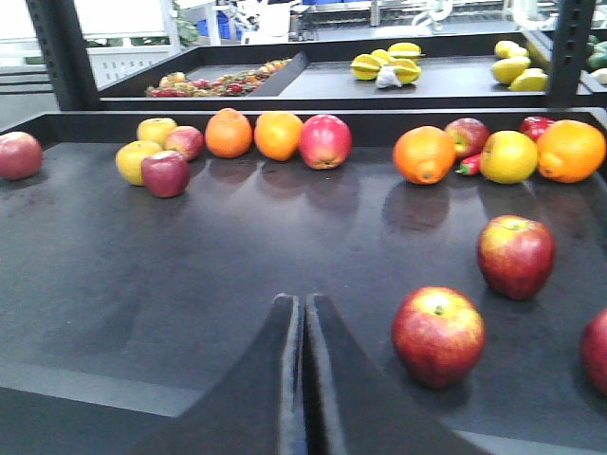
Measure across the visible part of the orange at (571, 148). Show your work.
True size ≈ 9.5 cm
Edges: (571, 119), (571, 182)
Size in the image = 182 − 119 = 63 px
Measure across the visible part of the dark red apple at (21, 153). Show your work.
True size ≈ 9.0 cm
Edges: (21, 132), (21, 178)
Size in the image = 178 − 132 = 46 px
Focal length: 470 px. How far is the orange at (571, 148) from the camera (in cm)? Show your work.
Depth = focal length × true size / size in the image = 470 × 9.5 / 63 = 70.9 cm
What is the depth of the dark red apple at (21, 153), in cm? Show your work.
Depth = focal length × true size / size in the image = 470 × 9.0 / 46 = 92.0 cm
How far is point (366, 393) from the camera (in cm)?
7.5
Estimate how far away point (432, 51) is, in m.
1.62
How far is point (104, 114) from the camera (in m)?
1.07
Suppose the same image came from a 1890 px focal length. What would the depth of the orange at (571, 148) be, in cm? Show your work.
Depth = focal length × true size / size in the image = 1890 × 9.5 / 63 = 285.0 cm
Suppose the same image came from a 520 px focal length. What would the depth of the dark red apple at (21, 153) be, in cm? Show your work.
Depth = focal length × true size / size in the image = 520 × 9.0 / 46 = 101.7 cm
